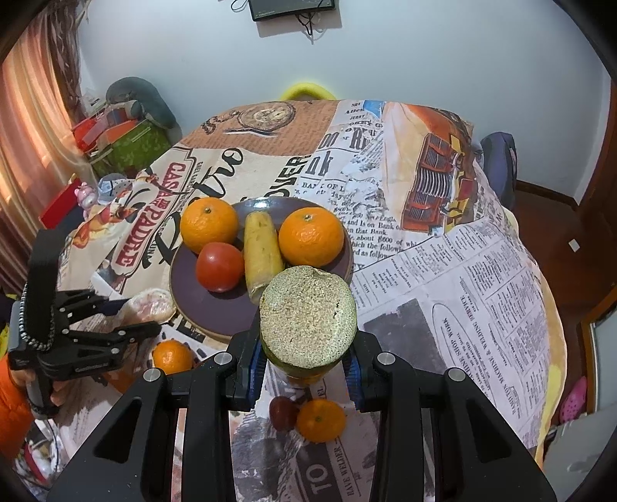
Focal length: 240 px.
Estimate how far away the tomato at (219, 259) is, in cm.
22.1
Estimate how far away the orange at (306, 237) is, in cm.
22.5
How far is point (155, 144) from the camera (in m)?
1.249
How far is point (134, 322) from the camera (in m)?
0.205
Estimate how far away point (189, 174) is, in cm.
41.1
